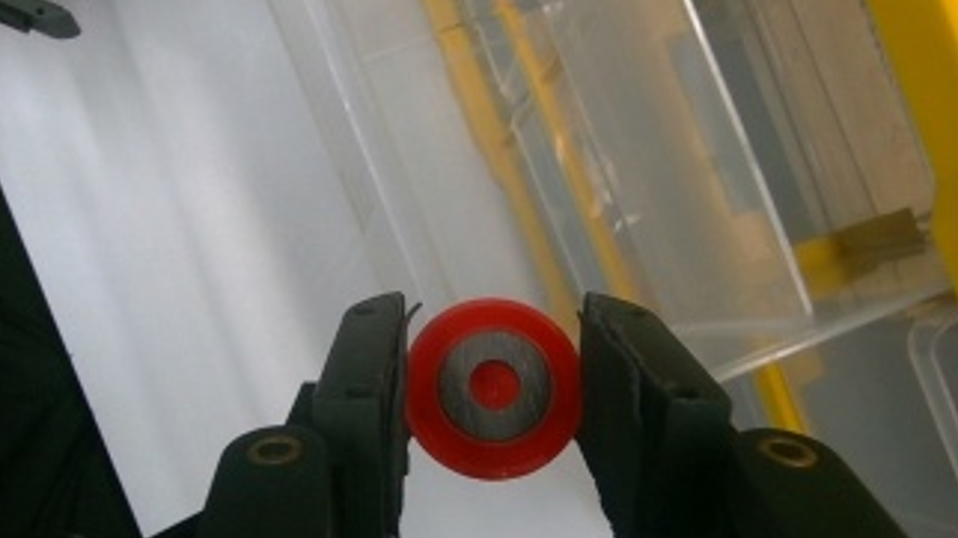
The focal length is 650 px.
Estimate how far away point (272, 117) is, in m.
0.406
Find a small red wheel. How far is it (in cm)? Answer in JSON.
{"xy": [492, 411], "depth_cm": 9.1}
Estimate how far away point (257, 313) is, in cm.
40.4
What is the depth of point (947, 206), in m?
0.121
